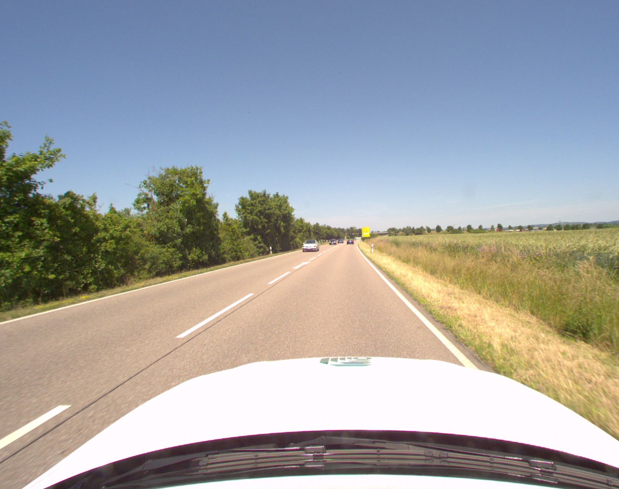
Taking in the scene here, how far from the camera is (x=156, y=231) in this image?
17.1m

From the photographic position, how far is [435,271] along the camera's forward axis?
1358 cm

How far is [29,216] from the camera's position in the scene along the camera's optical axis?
1035 cm

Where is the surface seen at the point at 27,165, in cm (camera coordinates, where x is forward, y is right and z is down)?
(998, -802, -226)

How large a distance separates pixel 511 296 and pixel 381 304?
330 cm

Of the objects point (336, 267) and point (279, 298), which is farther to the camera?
point (336, 267)

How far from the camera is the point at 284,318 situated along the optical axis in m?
6.35

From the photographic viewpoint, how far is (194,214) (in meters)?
19.2

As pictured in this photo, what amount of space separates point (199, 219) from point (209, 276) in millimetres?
6712

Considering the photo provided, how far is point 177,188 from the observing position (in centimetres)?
1852

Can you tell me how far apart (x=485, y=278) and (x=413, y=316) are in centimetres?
409

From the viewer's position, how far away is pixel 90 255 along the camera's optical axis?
12.2 m

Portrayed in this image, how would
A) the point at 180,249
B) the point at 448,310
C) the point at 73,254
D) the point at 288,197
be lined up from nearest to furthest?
the point at 448,310 → the point at 73,254 → the point at 180,249 → the point at 288,197

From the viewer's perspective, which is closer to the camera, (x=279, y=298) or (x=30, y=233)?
(x=279, y=298)

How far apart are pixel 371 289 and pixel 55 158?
10532 millimetres

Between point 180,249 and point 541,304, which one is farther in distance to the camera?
point 180,249

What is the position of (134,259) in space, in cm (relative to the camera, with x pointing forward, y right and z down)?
(1506, -767, 65)

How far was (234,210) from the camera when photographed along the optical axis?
35718mm

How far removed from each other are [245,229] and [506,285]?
92.0 ft

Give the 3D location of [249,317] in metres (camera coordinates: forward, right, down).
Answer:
(6.43, -1.13, 1.40)

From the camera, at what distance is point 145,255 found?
615 inches

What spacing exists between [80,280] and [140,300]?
4261 mm

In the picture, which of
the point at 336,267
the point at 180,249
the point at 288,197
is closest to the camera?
the point at 336,267
